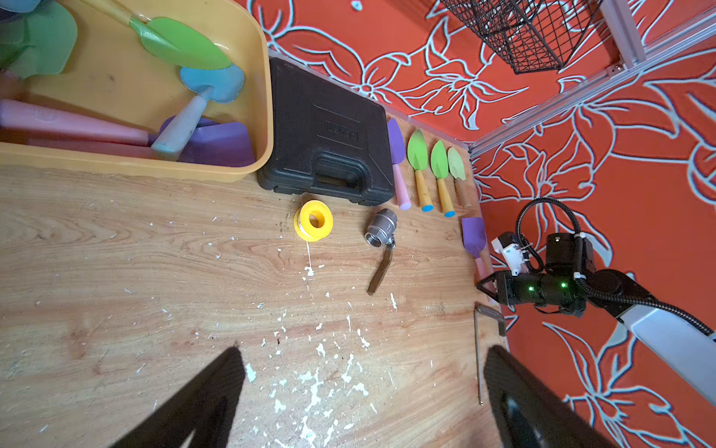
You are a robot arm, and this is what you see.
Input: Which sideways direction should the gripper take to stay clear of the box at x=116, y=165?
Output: Right.
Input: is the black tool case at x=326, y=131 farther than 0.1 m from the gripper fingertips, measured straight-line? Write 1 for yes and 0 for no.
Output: 1
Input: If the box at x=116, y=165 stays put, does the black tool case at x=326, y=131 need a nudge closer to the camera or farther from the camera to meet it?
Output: Closer.
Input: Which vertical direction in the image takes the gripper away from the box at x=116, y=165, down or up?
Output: Down.
